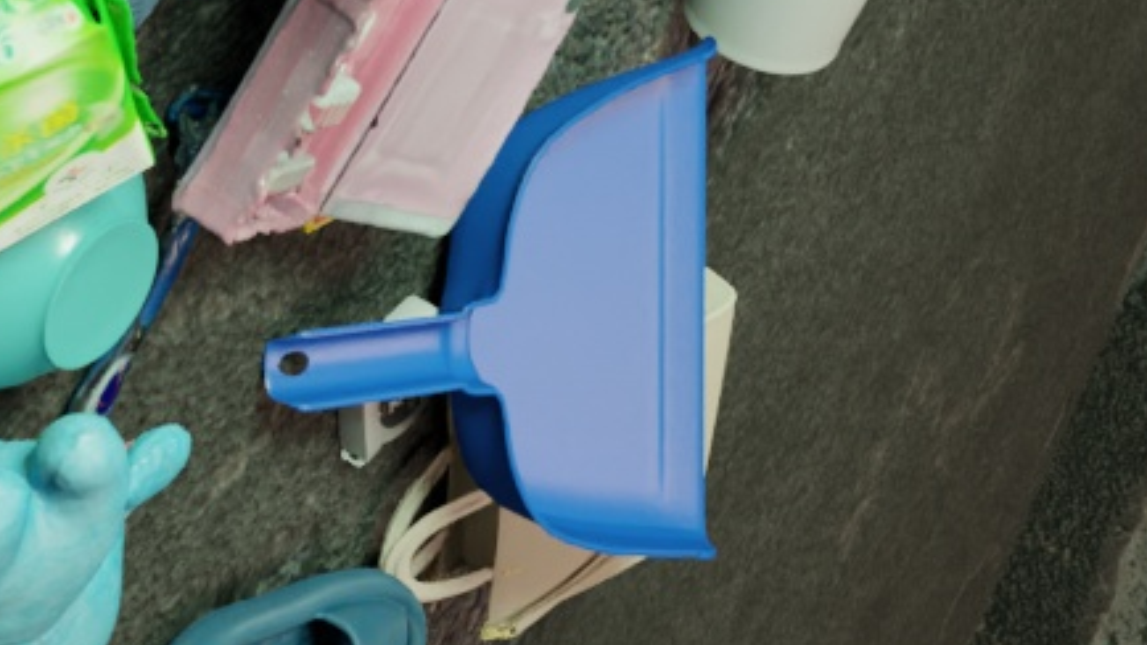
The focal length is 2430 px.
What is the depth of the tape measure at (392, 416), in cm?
109.1
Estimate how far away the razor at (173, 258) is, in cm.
87.0
